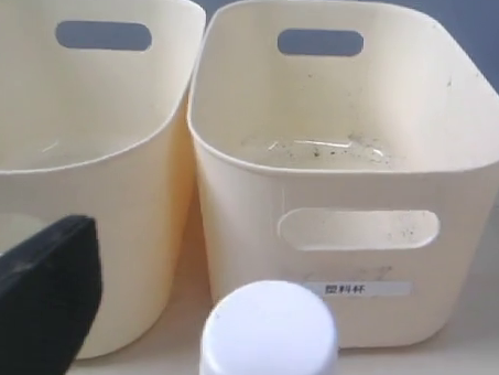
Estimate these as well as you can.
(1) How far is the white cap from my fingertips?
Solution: 2in
